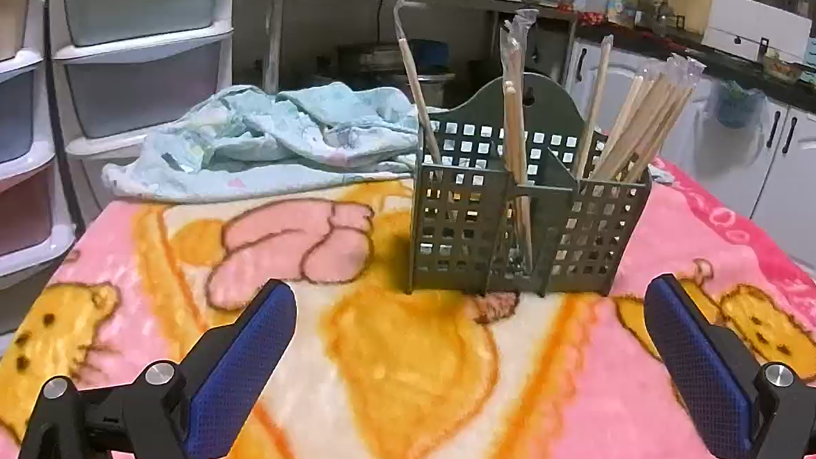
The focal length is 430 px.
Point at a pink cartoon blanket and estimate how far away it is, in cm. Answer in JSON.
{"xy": [431, 446], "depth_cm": 19.6}
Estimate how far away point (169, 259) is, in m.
0.286
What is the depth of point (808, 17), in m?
1.336
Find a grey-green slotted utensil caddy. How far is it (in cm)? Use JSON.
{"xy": [462, 224], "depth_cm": 30.0}
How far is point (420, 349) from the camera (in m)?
0.264
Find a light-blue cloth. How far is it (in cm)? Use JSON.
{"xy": [246, 142], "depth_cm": 42.5}
